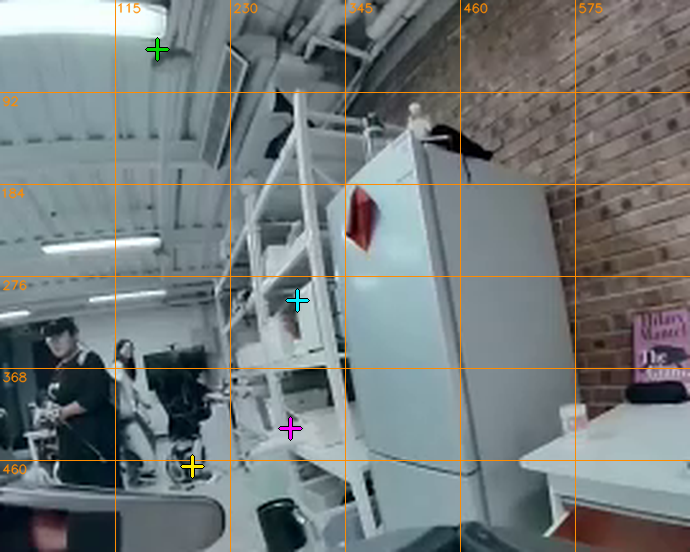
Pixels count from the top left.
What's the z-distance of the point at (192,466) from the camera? 3.80 m
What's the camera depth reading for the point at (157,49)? 2.27 m
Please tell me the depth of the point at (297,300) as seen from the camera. 1.68 m
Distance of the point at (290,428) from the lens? 1.92 m
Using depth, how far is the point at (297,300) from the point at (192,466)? 3.14 m
